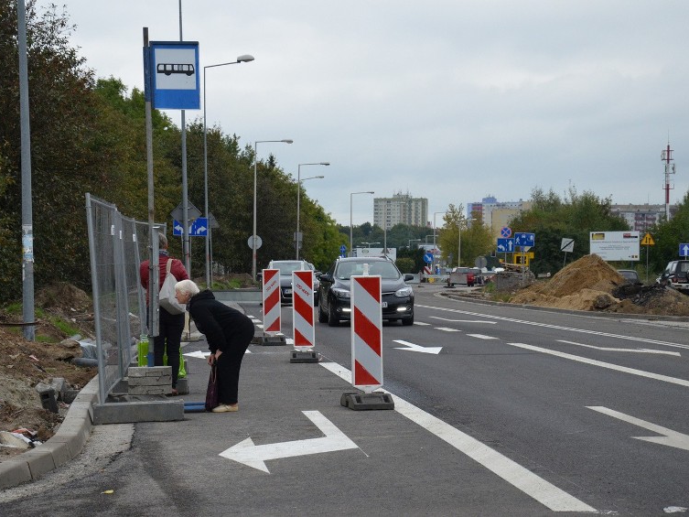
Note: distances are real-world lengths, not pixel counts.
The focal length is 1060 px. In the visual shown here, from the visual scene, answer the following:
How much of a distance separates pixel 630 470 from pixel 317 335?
15.4 metres

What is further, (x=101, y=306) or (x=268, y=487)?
(x=101, y=306)

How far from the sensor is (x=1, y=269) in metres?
25.7

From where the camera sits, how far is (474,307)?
39360 mm

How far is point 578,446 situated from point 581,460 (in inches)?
26.8

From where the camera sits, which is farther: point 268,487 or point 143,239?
point 143,239

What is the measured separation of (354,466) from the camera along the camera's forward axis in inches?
297

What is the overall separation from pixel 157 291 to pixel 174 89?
3382 mm

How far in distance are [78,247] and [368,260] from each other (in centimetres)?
1115

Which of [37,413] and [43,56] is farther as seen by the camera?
[43,56]

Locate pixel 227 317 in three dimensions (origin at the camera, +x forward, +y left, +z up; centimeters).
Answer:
(1068, 118, -59)

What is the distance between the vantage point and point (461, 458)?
25.5 feet

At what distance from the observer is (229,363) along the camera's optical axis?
10.6 m

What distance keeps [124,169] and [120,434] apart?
140 feet

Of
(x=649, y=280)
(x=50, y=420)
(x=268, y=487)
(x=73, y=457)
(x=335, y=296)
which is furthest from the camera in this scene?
(x=649, y=280)

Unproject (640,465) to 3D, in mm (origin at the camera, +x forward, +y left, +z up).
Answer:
(7474, -2094, -1465)

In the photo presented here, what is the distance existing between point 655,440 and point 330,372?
257 inches

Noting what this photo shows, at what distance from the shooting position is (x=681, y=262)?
52699 mm

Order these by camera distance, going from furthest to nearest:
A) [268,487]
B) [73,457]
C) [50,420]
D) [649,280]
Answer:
[649,280] > [50,420] > [73,457] > [268,487]

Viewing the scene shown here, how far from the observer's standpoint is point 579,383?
506 inches

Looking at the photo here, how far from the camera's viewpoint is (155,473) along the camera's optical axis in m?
7.34

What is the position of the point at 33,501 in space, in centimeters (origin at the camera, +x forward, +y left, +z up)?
(648, 191, -149)

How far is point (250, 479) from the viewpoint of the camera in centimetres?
714
